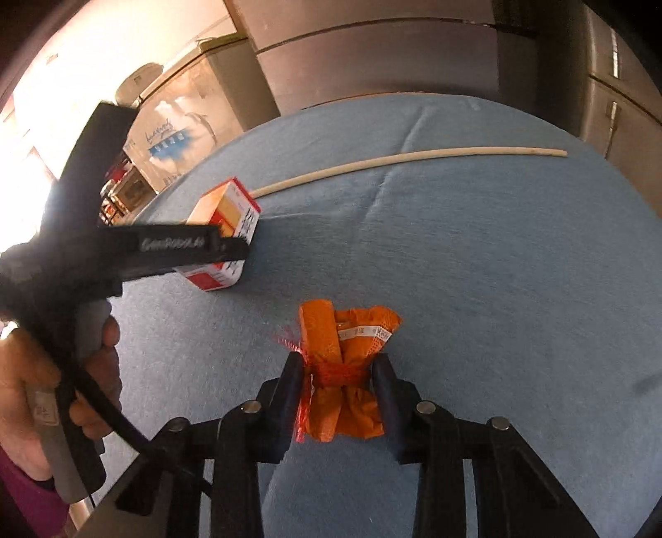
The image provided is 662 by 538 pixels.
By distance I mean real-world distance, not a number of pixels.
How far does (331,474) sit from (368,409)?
38 mm

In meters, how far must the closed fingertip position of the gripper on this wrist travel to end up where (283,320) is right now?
0.042

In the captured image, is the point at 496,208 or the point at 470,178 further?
the point at 470,178

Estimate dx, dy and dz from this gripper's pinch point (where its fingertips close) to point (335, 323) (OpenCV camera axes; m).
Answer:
(-0.001, -0.021, -0.011)

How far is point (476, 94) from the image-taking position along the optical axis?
0.333 meters

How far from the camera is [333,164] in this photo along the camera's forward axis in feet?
0.768

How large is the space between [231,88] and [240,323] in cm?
84.1

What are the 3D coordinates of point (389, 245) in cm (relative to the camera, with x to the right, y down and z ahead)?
(3.5, -2.9, 16.1)

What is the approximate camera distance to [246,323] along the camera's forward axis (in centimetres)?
15.6

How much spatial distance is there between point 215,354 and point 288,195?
0.152m

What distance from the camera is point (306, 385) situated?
4.37 inches

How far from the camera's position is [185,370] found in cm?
14.8

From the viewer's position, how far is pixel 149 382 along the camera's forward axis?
0.492 ft

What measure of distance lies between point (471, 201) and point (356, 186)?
0.095 m

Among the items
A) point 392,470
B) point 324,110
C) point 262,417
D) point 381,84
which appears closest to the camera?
point 262,417

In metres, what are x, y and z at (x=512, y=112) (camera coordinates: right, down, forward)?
(0.277, -0.276, 0.249)

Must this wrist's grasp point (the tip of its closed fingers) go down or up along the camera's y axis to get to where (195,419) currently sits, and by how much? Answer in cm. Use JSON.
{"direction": "down", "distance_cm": 4.5}

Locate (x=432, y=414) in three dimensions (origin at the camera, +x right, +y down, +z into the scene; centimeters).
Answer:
(3.1, 4.0, 7.0)

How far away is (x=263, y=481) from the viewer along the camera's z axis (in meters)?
0.100

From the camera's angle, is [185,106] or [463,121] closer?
[463,121]

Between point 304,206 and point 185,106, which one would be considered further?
point 185,106

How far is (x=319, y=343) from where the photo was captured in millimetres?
112

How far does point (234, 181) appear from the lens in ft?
0.550

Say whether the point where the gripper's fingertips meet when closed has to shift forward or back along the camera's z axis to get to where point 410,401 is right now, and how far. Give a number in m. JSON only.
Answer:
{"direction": "back", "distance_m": 0.050}

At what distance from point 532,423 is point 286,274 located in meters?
0.172

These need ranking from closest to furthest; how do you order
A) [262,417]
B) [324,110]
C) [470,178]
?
[262,417] < [470,178] < [324,110]

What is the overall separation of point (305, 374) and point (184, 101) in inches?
41.39
